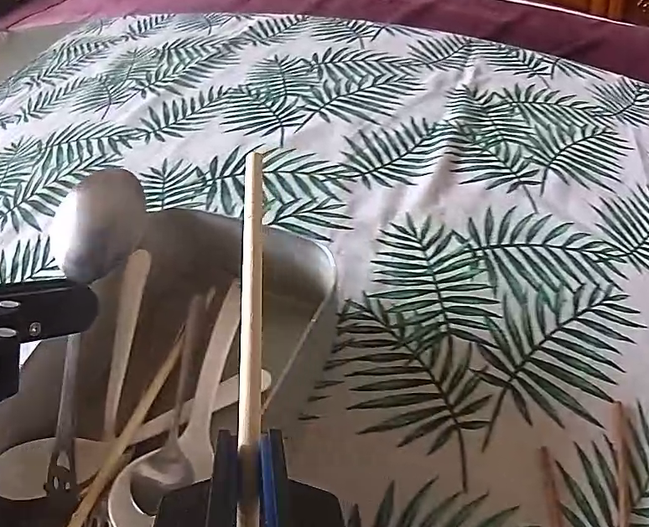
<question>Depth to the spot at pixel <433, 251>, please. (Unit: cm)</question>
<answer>about 32.9 cm</answer>
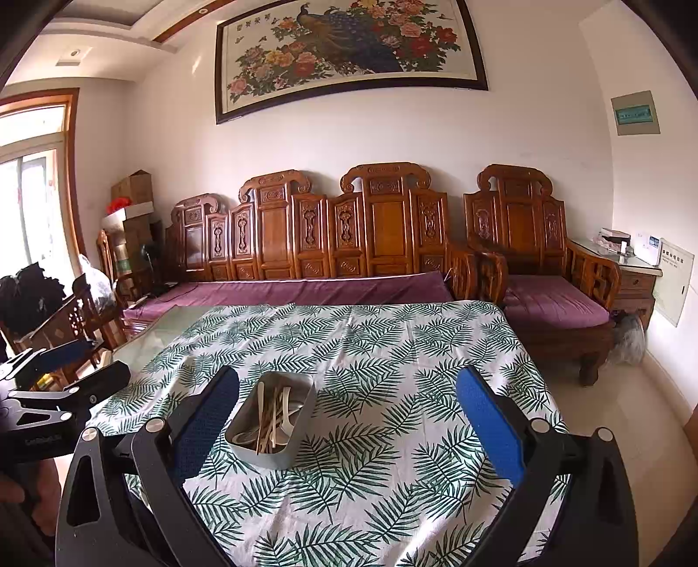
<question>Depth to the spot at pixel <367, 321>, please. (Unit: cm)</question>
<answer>about 83.5 cm</answer>
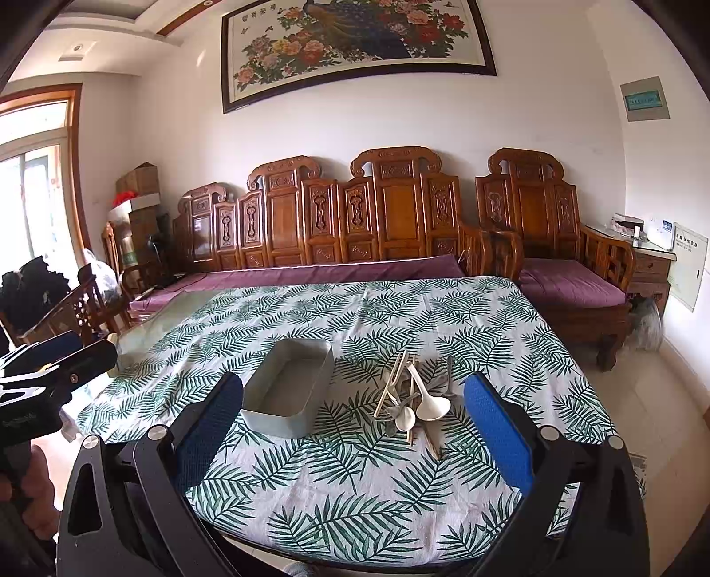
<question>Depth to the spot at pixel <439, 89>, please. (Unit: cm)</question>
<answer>about 119.5 cm</answer>
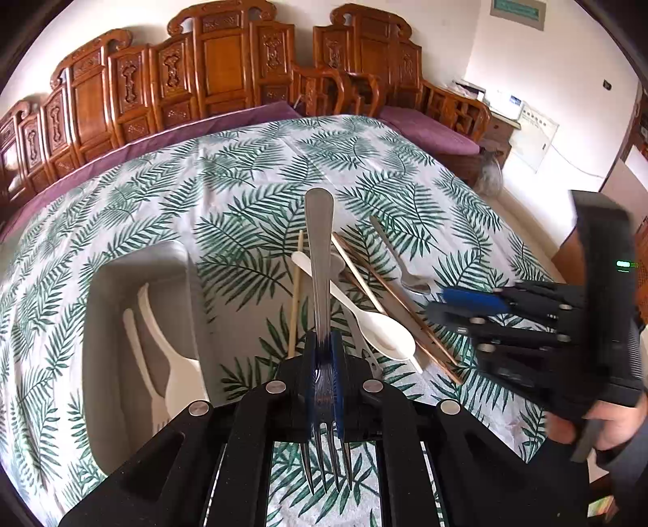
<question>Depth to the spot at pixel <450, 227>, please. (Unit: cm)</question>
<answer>about 34.3 cm</answer>
